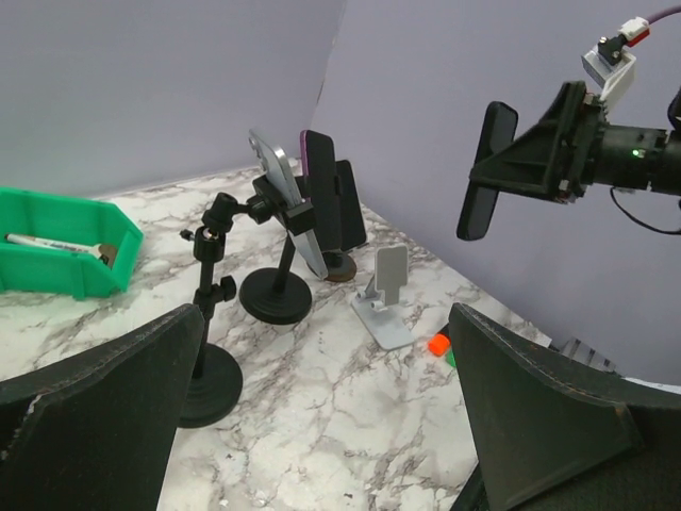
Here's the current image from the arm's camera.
What's the z-distance of point [457, 120] from the camera? Use metres. Reply in plain English. Looking through the camera, point [457, 120] is about 0.807 metres away.
Depth comparison between point [348, 249] and point [196, 301]: which is farther? Reply in plain English. As for point [348, 249] and point [196, 301], the farther away is point [348, 249].
Is it the case that point [565, 391] lies farther from the camera than point [287, 460]? no
What distance separates point [330, 236] from the camera? Use metres. Reply in plain English. Looking through the camera, point [330, 236] is about 0.528 metres away.
Depth to point [317, 152], please. Use metres. Reply in plain English. The range from the camera to point [317, 152] is 0.504 metres.
How much distance lies between point [196, 301] and point [565, 391], point to point? Use metres. Reply in plain English. The straight-line distance between point [196, 301] and point [565, 391] is 0.387 metres.
How far apart, point to point, are point [287, 460] and point [348, 249]? Use metres. Reply in plain English. The straight-line distance between point [287, 460] and point [348, 249] is 0.341 metres.
